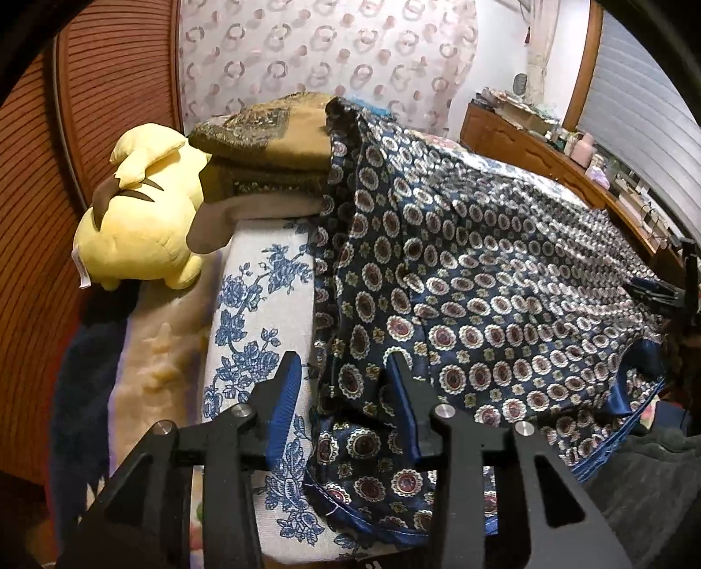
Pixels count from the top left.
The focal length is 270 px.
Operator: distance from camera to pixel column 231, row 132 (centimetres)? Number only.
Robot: 16
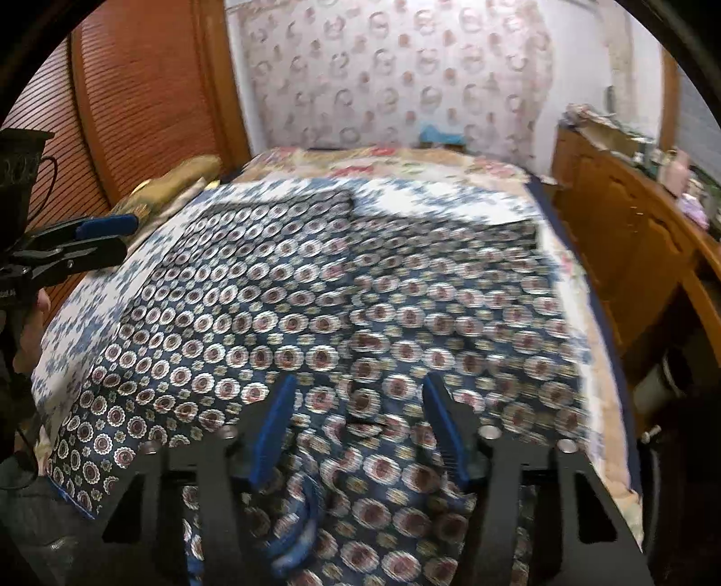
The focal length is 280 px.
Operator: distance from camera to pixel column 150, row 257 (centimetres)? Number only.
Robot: 25
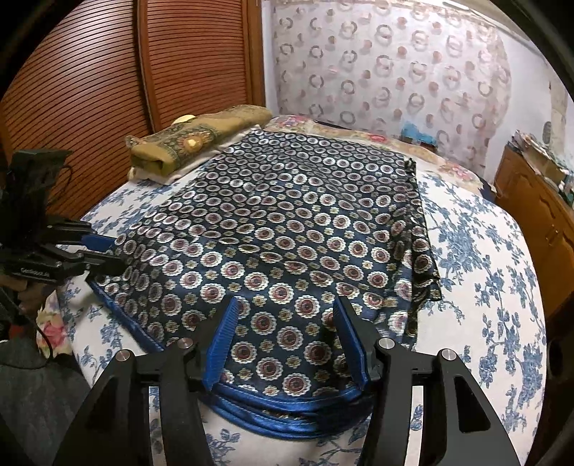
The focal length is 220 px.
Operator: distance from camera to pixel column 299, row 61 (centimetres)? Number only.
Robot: 160
